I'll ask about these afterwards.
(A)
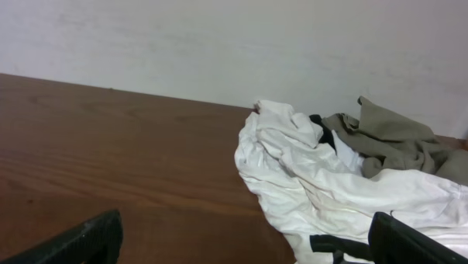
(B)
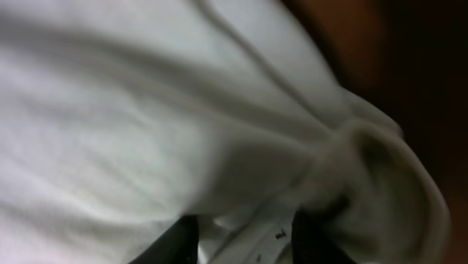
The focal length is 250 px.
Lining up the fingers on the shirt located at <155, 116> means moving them 1.5 inches to the left and 1.4 inches up.
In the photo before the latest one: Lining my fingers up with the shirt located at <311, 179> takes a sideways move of 3.5 inches to the right.
